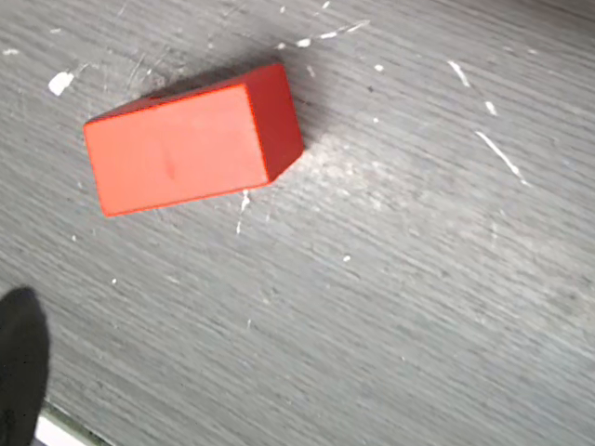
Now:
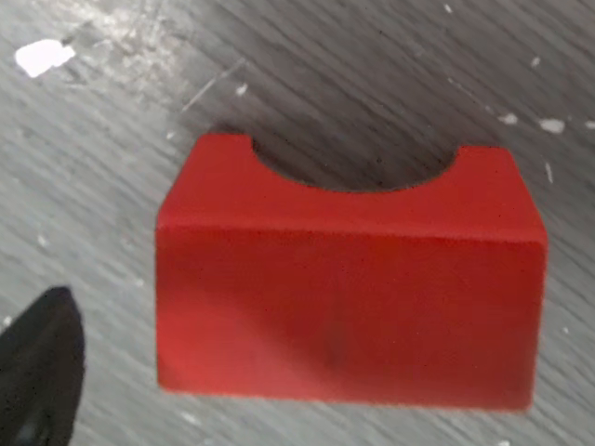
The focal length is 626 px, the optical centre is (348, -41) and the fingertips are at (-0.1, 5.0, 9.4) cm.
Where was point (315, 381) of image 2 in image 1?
[170, 191]
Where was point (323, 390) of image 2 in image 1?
[175, 196]
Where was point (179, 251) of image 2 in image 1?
[96, 140]
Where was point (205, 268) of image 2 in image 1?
[109, 143]
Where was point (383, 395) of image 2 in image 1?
[202, 192]
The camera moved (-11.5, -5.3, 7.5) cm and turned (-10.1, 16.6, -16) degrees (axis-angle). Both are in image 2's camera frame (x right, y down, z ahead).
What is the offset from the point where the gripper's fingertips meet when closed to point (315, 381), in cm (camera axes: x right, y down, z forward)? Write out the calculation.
In image 1: (170, 191)
Lens distortion: small
With the camera's turn undone = (170, 191) rotated by (10.1, -16.6, 16) degrees = (-86, 8)
Shift in x = -86 − 315 = -401 px
Pixels from centre = -86 − 348 = -434 px
Depth = (focal length × move right − pixels from centre × move ahead) / shift = (626 × (-11.5) − (-434) × 7.5) / (-401) = (-7199 − (-3255)) / (-401) = -3944 / (-401) = 9.8 cm
Right of the camera ≈ -0.5 cm
Down from the camera ≈ 6.2 cm
Offset = (right, down, depth) − fingertips = (-0.5, 6.2, 9.8) − (-0.1, 5.0, 9.4) = (-0.4, 1.2, 0.4) cm
Between the fingers? maybe
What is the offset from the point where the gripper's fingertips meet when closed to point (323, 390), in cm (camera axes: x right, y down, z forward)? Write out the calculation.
In image 1: (175, 196)
Lens distortion: small
With the camera's turn undone = (175, 196) rotated by (10.1, -16.6, 16) degrees = (-81, 14)
Shift in x = -81 − 323 = -404 px
Pixels from centre = -81 − 348 = -429 px
Depth = (focal length × move right − pixels from centre × move ahead) / shift = (626 × (-11.5) − (-429) × 7.5) / (-404) = (-7199 − (-3217.5)) / (-404) = -3981.5 / (-404) = 9.9 cm
Right of the camera ≈ -0.4 cm
Down from the camera ≈ 6.4 cm
Offset = (right, down, depth) − fingertips = (-0.4, 6.4, 9.9) − (-0.1, 5.0, 9.4) = (-0.3, 1.4, 0.5) cm
Between the fingers? maybe
